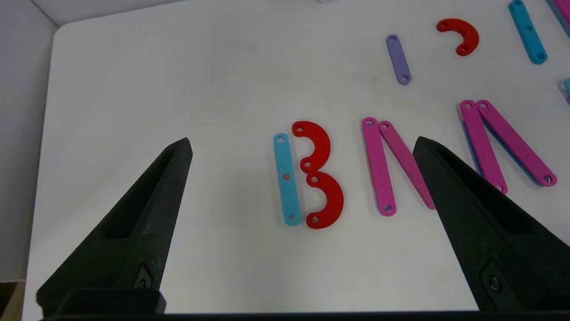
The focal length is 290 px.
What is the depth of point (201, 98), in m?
0.42
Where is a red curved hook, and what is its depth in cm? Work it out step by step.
Position in the image: (450, 25)
Edge pixels: (447, 18), (473, 50)
Span in the image = sqrt((473 - 447)^2 + (50 - 18)^2) = 41 px
Actual span ≈ 6.5 cm
Distance from the camera = focal length * actual span / span in the image = 290 * 6.5 / 41 = 46.0 cm
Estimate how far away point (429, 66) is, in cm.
42.0
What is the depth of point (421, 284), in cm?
31.6
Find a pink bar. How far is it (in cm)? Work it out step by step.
Position in the image: (372, 138)
Edge pixels: (368, 118), (389, 216)
Span in the image = sqrt((389 - 368)^2 + (216 - 118)^2) = 100 px
Actual span ≈ 13.2 cm
Distance from the camera = focal length * actual span / span in the image = 290 * 13.2 / 100 = 38.3 cm
